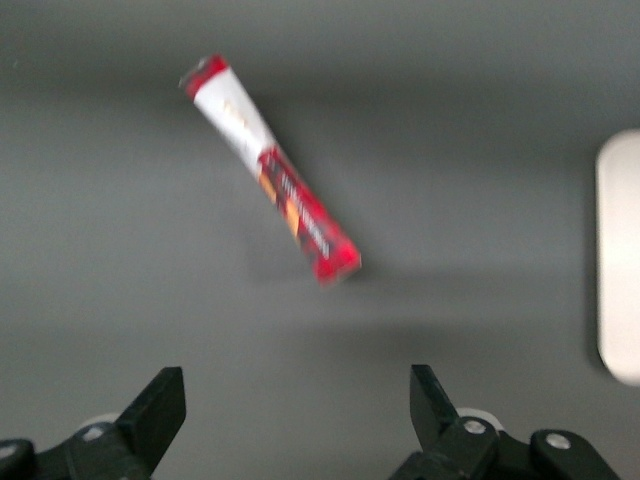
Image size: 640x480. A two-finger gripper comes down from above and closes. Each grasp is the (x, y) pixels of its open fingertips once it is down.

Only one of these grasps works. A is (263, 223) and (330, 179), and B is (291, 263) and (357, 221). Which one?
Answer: A

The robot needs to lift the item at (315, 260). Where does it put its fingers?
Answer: [[254, 191], [300, 159]]

